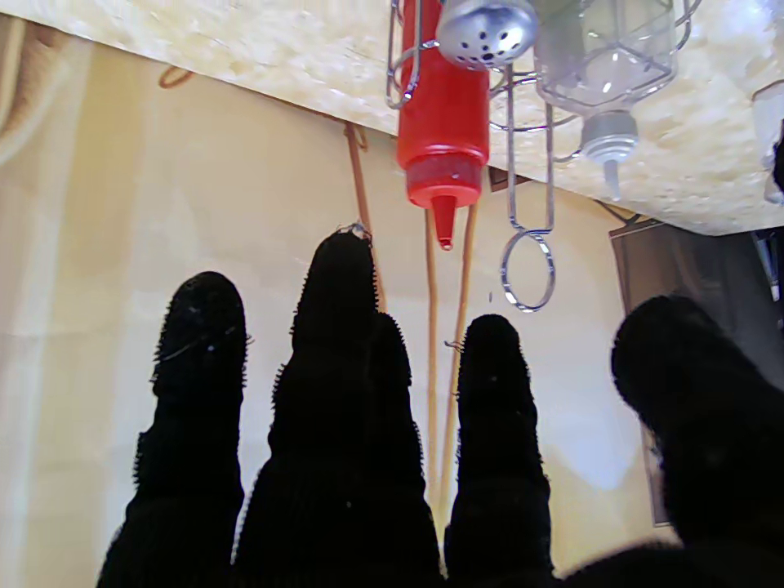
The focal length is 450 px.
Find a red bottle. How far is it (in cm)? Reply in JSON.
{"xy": [443, 117], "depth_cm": 20.6}
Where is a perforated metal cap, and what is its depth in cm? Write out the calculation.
Position in the image: (487, 27)
Endpoints: (436, 35), (536, 35)
Span in pixels = 536 - 436 = 100 px
Physical span ≈ 3.8 cm
Depth = focal length * physical span / span in pixels = 450 * 3.8 / 100 = 17.1 cm
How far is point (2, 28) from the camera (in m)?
0.292
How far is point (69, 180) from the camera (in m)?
0.293
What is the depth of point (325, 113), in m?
0.426
